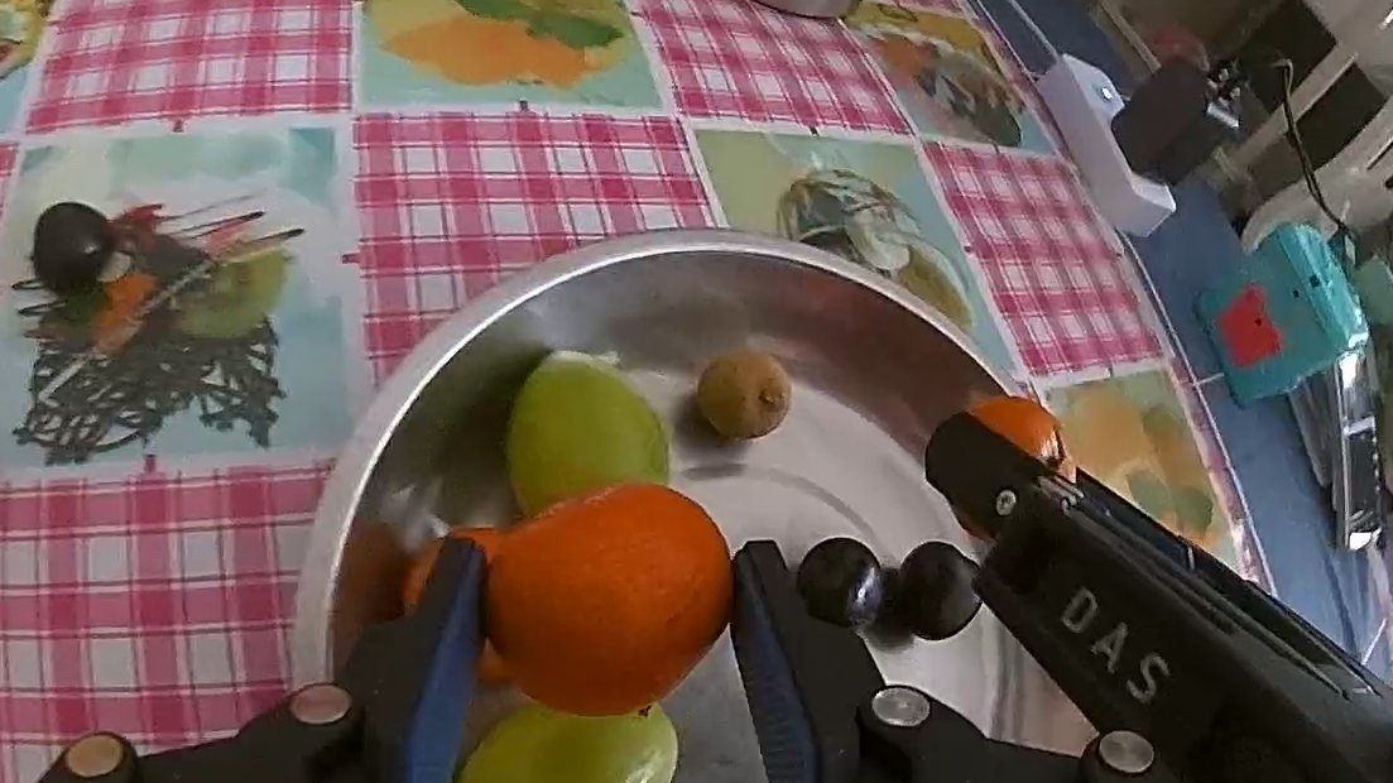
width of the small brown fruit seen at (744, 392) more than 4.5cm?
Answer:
Nope
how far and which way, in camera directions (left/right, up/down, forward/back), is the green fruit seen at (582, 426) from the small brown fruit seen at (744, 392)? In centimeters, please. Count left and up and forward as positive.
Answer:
(4.4, -0.6, -2.9)
